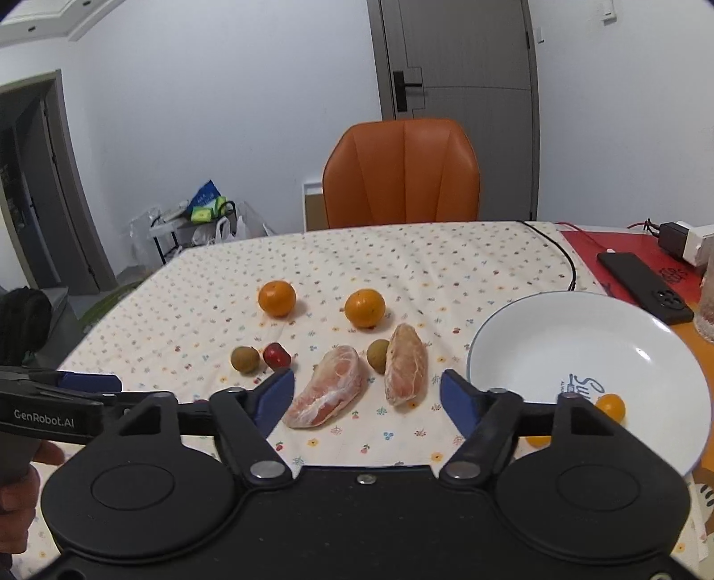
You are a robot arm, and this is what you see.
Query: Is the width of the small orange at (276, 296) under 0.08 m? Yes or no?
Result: Yes
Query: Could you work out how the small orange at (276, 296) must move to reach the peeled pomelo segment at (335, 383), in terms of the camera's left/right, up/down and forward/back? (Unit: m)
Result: 0.075 m right; 0.066 m down; 0.105 m back
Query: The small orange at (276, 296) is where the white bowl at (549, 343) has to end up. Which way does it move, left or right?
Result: Left
